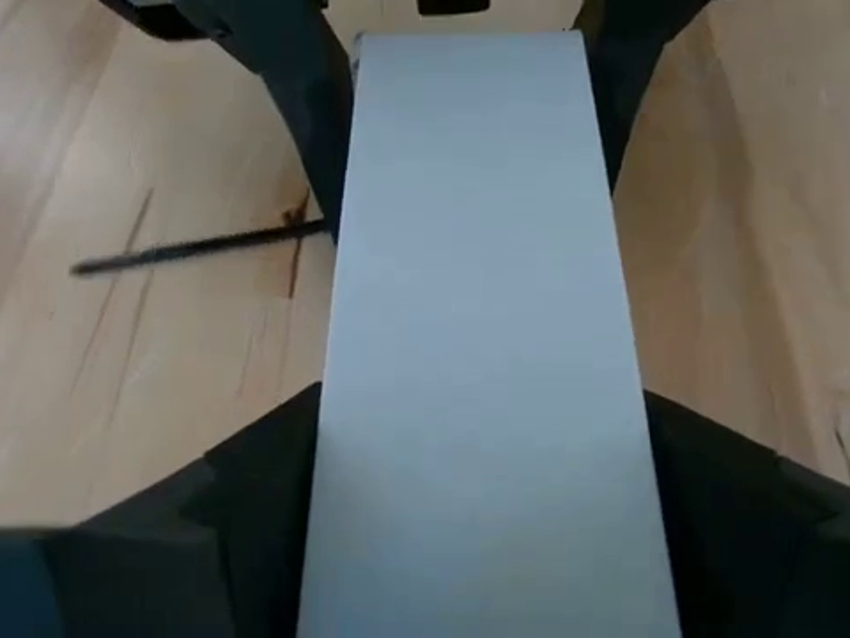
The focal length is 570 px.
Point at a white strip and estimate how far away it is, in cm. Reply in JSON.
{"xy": [487, 529], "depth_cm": 8.0}
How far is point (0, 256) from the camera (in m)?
0.173
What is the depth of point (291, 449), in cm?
7.9
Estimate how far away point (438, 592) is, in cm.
7.6
